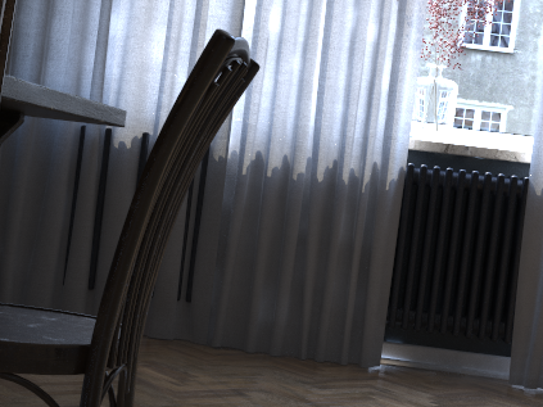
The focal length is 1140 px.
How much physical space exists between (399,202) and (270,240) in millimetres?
485

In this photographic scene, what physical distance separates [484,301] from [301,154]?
84cm

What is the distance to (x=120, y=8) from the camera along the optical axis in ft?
13.7

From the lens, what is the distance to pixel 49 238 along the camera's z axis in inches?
164

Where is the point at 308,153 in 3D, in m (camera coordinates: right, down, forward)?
(0.13, -0.18, 4.09)

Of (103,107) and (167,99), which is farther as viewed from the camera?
(167,99)

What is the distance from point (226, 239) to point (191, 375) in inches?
28.9

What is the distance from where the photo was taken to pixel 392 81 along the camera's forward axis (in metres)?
4.02

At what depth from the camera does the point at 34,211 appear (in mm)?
4225

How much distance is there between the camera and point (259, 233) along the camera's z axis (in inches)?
160

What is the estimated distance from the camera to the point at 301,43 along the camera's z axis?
13.4 ft

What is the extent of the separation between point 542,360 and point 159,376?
1.42 meters

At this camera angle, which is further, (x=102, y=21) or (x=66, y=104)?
(x=102, y=21)

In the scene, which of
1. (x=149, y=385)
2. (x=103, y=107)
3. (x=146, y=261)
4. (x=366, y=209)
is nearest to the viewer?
(x=146, y=261)

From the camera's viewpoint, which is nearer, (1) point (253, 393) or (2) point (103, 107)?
(2) point (103, 107)

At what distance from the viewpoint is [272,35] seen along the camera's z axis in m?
4.10

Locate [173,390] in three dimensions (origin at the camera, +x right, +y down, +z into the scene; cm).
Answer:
(-28, 53, 324)

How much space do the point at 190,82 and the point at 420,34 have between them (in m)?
2.79

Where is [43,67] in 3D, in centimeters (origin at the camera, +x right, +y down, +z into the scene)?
(-84, -50, 418)

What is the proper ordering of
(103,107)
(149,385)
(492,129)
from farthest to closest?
1. (492,129)
2. (149,385)
3. (103,107)

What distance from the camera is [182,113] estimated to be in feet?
4.55

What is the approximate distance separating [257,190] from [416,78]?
0.70m

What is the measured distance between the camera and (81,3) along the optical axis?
163 inches
